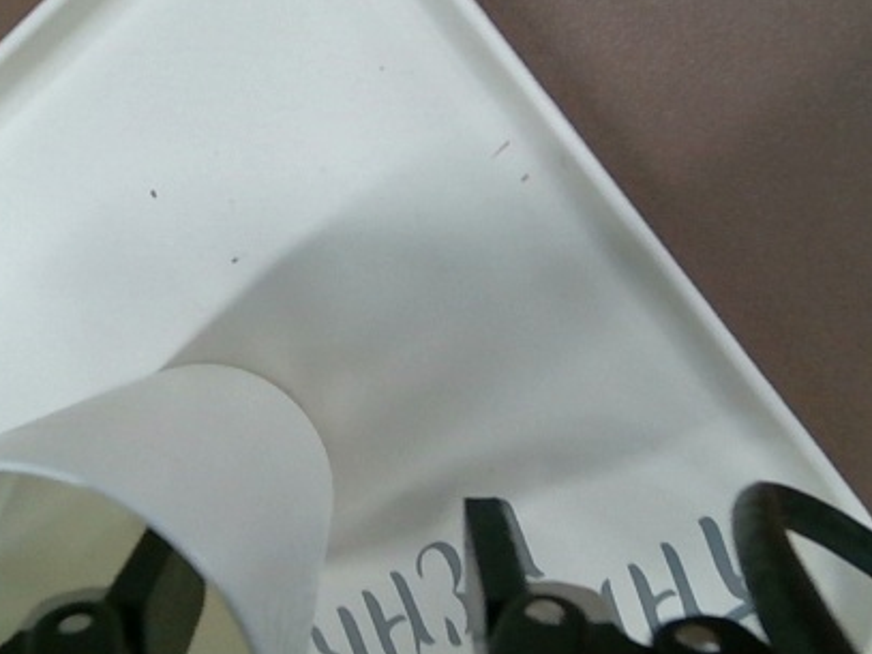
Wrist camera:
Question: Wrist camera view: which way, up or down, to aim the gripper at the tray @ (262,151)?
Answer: Camera frame says up.

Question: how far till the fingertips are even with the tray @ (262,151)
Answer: Close to 3.0 cm.

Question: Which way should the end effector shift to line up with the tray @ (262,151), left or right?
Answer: Left, as far as I can tell.

